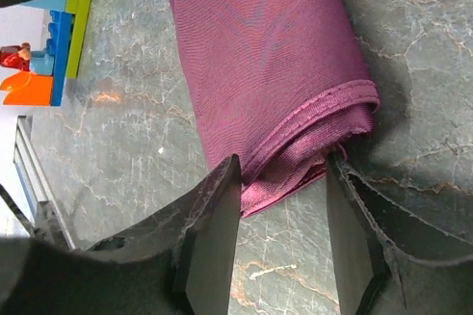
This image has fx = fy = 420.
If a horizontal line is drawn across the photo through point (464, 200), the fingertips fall above it.
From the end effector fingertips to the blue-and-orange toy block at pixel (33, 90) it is 0.339m.
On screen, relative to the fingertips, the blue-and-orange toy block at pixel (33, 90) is higher.
